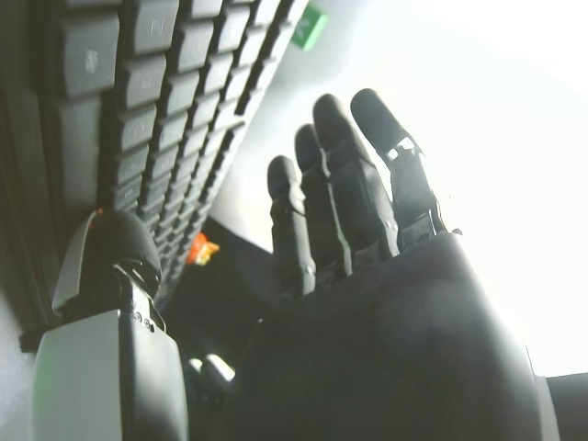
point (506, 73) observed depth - 33.8 cm.
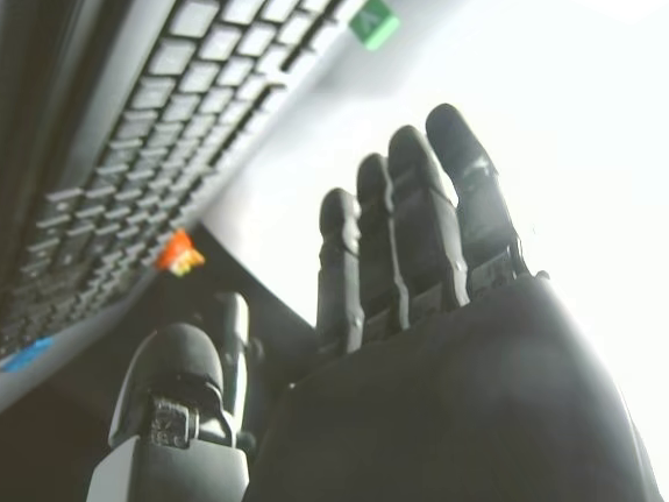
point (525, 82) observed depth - 39.1 cm.
